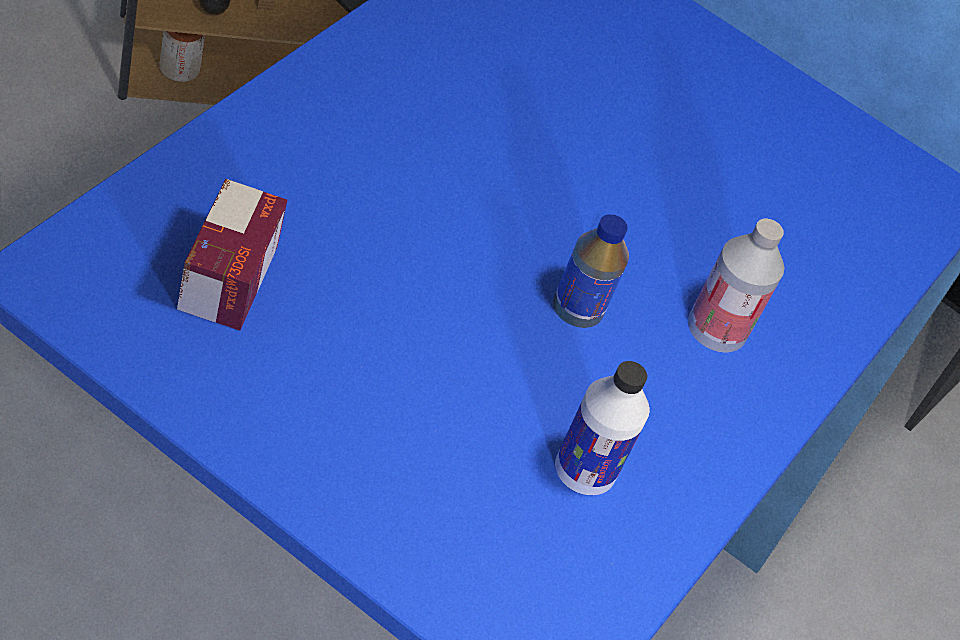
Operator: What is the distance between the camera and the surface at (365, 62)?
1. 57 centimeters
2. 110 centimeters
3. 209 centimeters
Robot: 3
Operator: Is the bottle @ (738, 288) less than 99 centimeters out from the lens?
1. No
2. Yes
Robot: 1
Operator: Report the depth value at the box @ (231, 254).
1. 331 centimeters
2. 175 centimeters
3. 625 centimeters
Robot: 2
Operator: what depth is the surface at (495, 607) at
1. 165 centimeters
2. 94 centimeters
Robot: 1
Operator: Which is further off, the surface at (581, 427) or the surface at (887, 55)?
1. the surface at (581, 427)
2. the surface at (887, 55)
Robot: 2
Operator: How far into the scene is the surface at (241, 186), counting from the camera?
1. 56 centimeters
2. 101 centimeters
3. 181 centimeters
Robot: 3
